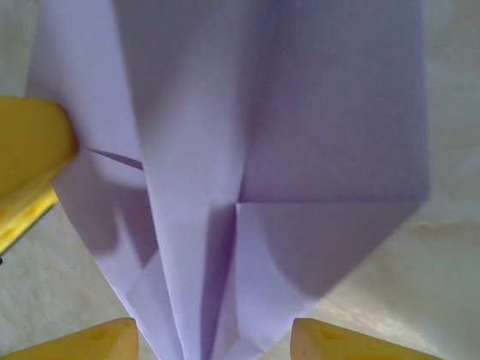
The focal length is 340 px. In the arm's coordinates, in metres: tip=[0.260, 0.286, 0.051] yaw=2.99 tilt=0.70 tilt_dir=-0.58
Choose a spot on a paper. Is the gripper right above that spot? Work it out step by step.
Paper: at (251, 158)
Going straight down, the gripper lands at: (259, 303)
Offset right in the image: about -0.006 m
Offset up in the image: about 0.048 m
Image right, in the arm's axes = (cos(yaw), sin(yaw)) = (cos(2.99), sin(2.99)) = (-0.989, 0.151)
Image up, in the arm's axes = (-sin(yaw), cos(yaw)) = (-0.151, -0.989)
Move = offset right * image right + offset up * image up = -0.006 * (-0.989, 0.151) + 0.048 * (-0.151, -0.989) = (-0.001, -0.048) m
New position = tip + move = (0.260, 0.286) + (-0.001, -0.048) = (0.259, 0.238) m
Distance to move = sqrt((-0.001)^2 + (-0.048)^2) = 0.048 m
Lined up (within 0.02 m)? 0.048 >= 0.02, so no
